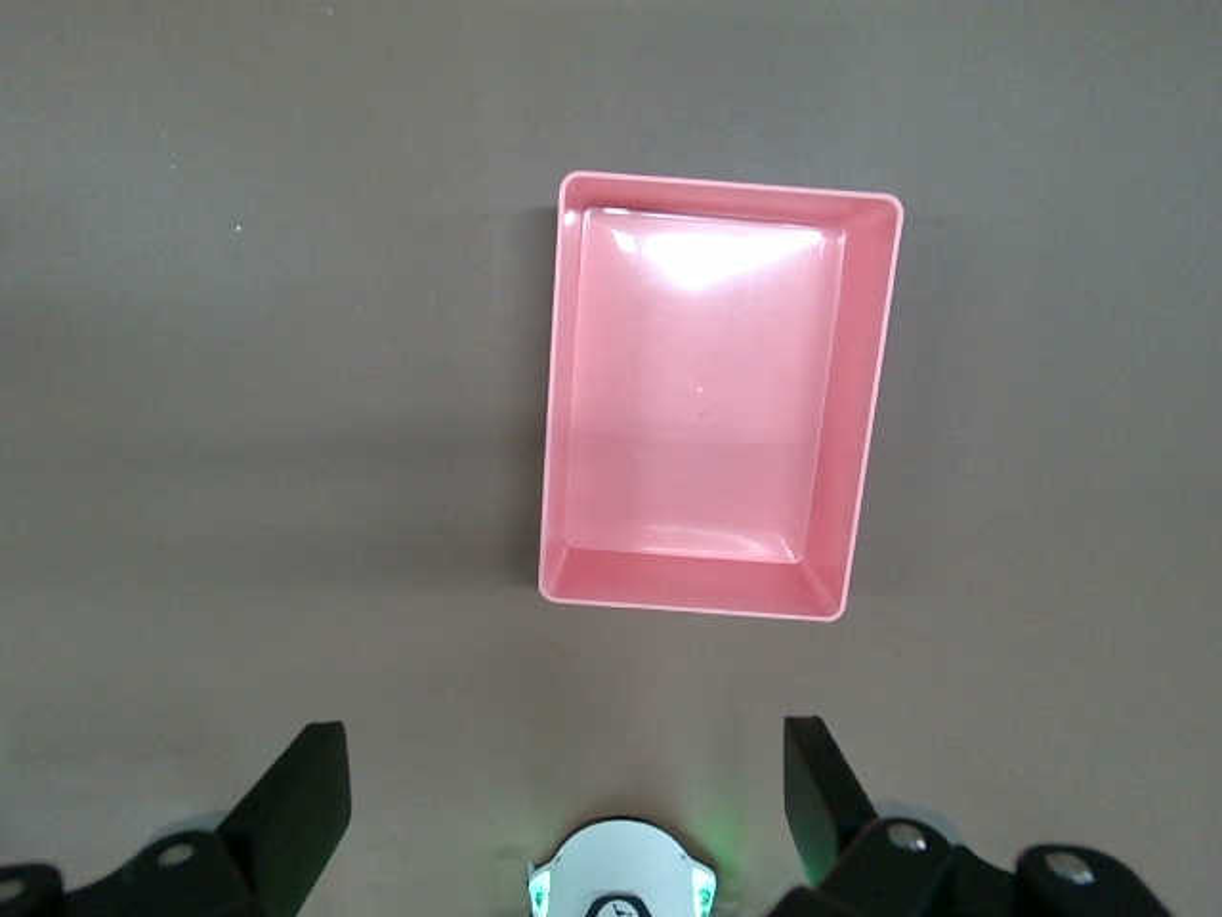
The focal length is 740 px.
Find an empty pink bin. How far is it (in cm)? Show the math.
Pixel: (867, 423)
Opposite edges: (701, 611), (732, 184)
Span in pixels = sqrt((732 - 701)^2 + (611 - 184)^2) = 428 px
Physical span: about 32.5 cm
Distance = focal length * physical span / span in pixels = 740 * 32.5 / 428 = 56.2 cm
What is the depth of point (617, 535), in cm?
67.4
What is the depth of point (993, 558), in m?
0.670
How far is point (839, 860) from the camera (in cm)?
10.9
